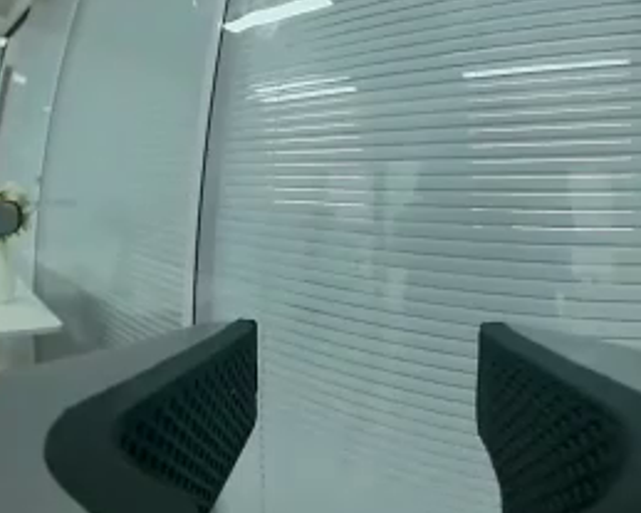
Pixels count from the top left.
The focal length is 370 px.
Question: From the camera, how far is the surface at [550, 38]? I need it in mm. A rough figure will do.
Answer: 332 mm

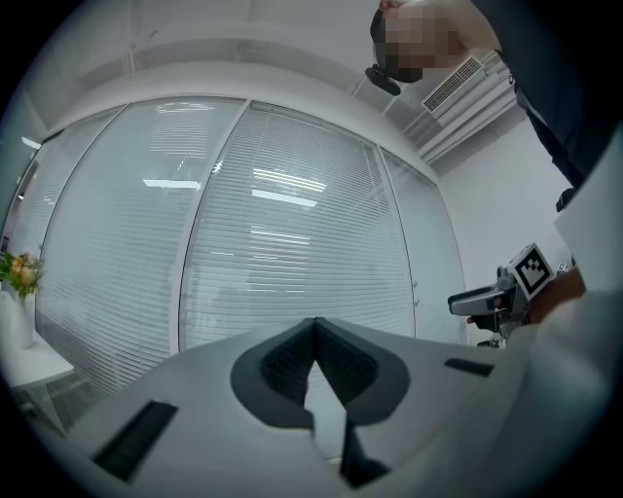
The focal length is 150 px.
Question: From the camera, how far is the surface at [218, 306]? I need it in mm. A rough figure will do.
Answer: 378 mm

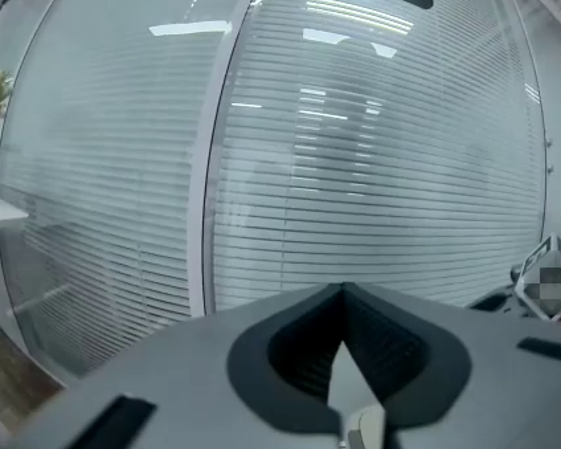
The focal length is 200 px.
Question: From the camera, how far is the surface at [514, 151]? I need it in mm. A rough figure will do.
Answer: 300 mm

